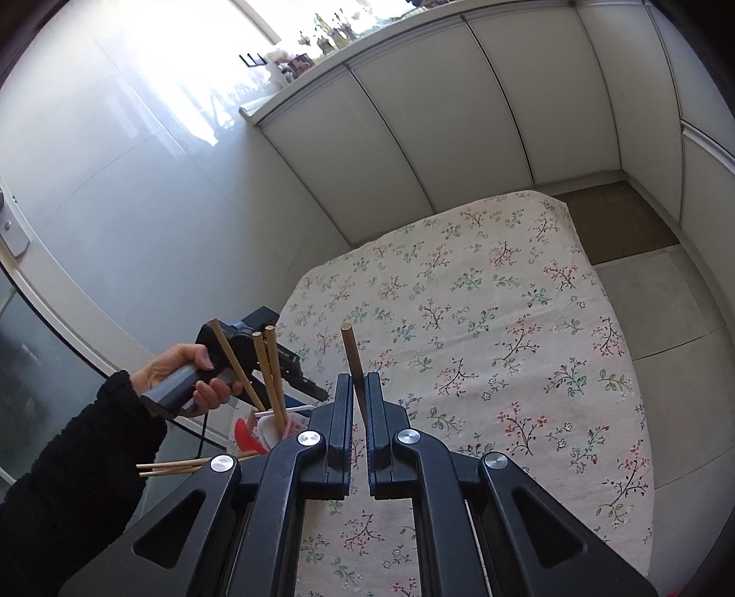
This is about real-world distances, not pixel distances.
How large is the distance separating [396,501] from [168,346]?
0.534 metres

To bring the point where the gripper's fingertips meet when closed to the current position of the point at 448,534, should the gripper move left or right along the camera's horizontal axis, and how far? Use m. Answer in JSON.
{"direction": "right", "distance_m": 0.018}

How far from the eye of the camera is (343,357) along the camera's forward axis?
0.455 metres

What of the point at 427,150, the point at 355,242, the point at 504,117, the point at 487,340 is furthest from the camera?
the point at 355,242

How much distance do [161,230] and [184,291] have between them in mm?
161

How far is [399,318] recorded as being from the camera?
1.449 feet

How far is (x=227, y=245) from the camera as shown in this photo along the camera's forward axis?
693mm

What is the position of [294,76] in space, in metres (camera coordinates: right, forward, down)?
(-0.308, 0.974, -1.117)

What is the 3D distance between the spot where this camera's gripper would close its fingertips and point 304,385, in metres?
0.237

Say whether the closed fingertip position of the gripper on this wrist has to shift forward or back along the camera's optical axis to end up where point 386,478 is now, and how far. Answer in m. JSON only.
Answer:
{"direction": "back", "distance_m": 0.061}

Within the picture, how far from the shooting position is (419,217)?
103.9 cm

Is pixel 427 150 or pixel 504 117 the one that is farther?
pixel 427 150

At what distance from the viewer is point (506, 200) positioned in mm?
459

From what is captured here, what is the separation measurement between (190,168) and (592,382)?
93.1cm

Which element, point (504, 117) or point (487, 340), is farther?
point (504, 117)

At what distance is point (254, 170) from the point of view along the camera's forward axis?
812 mm

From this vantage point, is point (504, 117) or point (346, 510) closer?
point (346, 510)

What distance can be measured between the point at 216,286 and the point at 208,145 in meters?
0.447

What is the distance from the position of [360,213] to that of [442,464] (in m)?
1.103

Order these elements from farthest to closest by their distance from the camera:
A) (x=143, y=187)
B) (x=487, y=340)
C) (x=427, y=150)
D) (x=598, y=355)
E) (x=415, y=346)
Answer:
(x=427, y=150) > (x=143, y=187) > (x=415, y=346) > (x=487, y=340) > (x=598, y=355)

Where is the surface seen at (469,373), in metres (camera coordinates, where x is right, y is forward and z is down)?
(0.133, 0.316, 0.076)

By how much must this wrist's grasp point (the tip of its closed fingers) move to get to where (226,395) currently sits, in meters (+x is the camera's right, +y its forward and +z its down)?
(-0.145, 0.143, 0.056)

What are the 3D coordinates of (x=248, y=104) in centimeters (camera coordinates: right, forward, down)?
(-41.9, 79.8, -78.5)

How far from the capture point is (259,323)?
1.161ft

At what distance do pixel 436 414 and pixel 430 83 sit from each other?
88.1 centimetres

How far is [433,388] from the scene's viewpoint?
0.330m

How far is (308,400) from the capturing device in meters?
0.428
